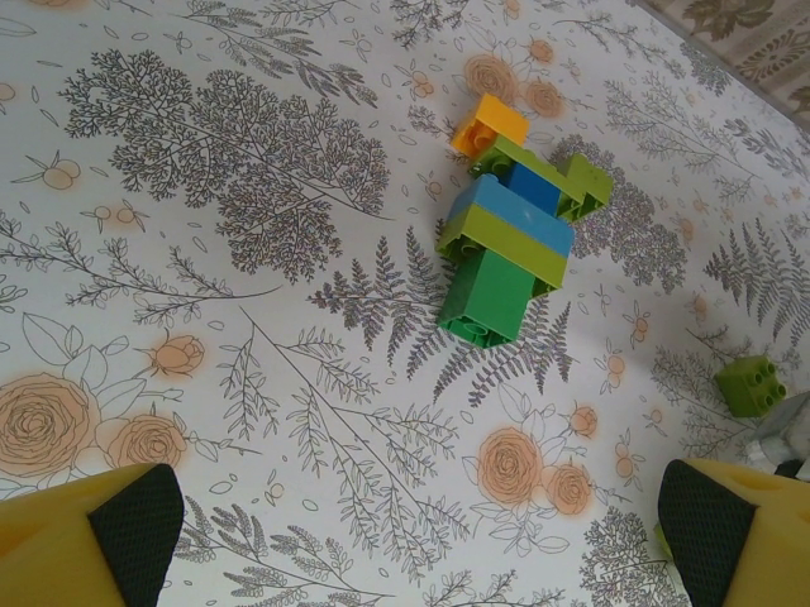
the small lime brick at column 749, row 383 L/R	right
TCP to the small lime brick at column 749, row 383 along tool axis	0.196 metres
